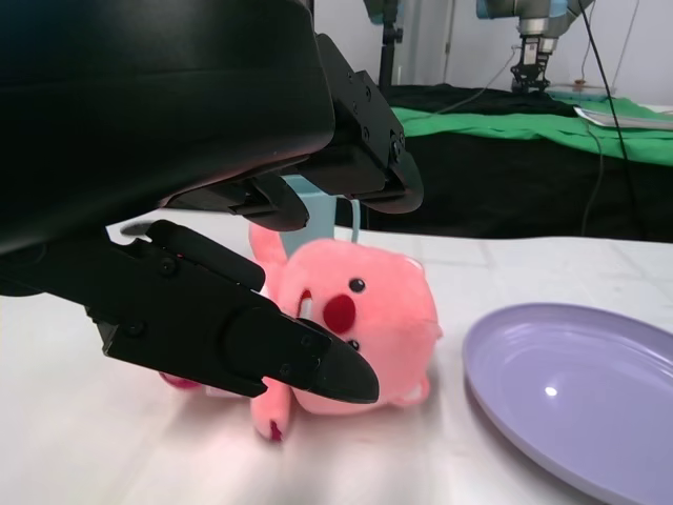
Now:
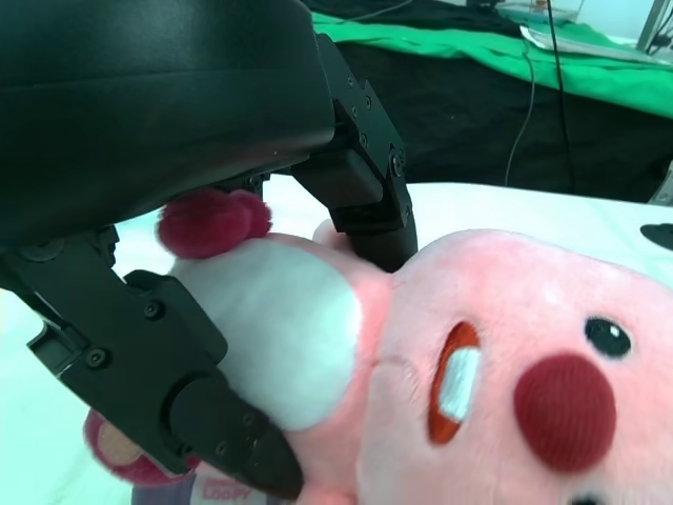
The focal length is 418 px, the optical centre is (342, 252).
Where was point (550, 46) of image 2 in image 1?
[609, 123]
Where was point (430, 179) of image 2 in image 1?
[515, 235]
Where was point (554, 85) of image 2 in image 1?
[619, 156]
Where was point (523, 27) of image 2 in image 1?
[576, 108]
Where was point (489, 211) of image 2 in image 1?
[595, 257]
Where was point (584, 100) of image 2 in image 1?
[646, 166]
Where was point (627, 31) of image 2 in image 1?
[663, 99]
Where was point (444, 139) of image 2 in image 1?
[526, 203]
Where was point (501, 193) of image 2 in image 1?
[598, 243]
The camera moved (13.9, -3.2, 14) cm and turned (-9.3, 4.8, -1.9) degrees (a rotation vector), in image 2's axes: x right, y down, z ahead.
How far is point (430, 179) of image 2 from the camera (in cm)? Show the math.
In image 1: (515, 235)
Lens distortion: small
Corrected for the turn = (515, 235) rotated by (9.3, -4.8, 1.9) degrees = (480, 173)
Parallax in x = 480 - 430 = 50 px
Pixels from centre = 480 - 342 = 138 px
Depth = (focal length × move right - pixels from centre × move ahead) / parallax = (418 × 13.9 - 138 × 14) / 50 = (5810.2 - 1932) / 50 = 3878.2 / 50 = 77.6 cm
